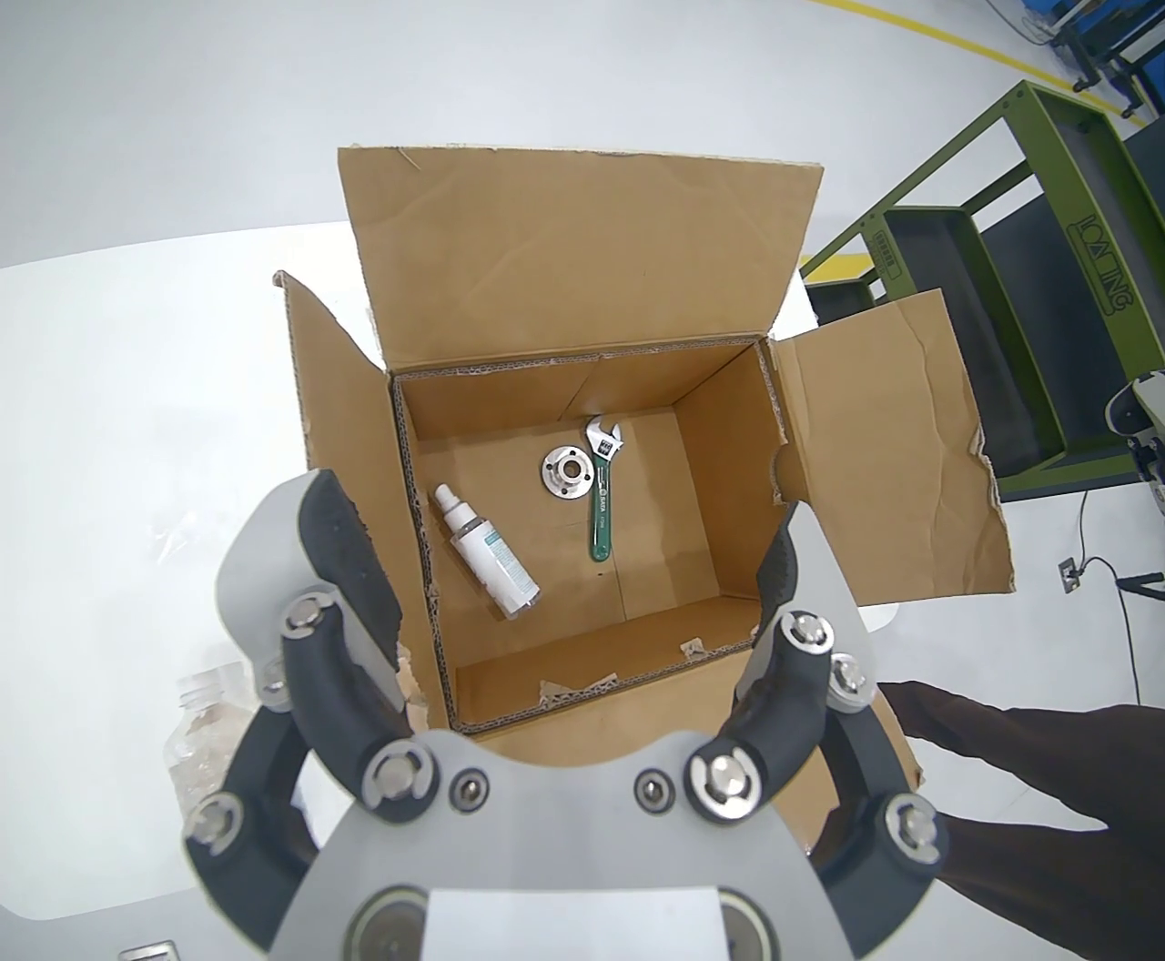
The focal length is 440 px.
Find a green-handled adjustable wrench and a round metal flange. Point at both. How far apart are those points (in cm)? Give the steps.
Green-handled adjustable wrench: pixel (604, 445), depth ≈ 43.8 cm
Round metal flange: pixel (568, 469), depth ≈ 43.2 cm
Gap across the image ≈ 4.4 cm
Depth gap = 43.8 - 43.2 = 0.6 cm
Total distance = sqrt(gap across the image^2 + depth gap^2) = sqrt(4.4^2 + 0.6^2) = 4.4 cm
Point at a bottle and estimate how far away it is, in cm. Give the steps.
Location: (475, 539)
Opposite edges: (437, 487), (526, 607)
Size in pixels = sqrt((526 - 437)^2 + (607 - 487)^2) = 149 px
Real size ≈ 13.3 cm
Distance = focal length * real size / size in pixels = 440 * 13.3 / 149 = 39.3 cm
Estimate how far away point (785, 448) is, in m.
0.347
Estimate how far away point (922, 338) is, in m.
0.300
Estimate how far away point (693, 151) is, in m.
1.376
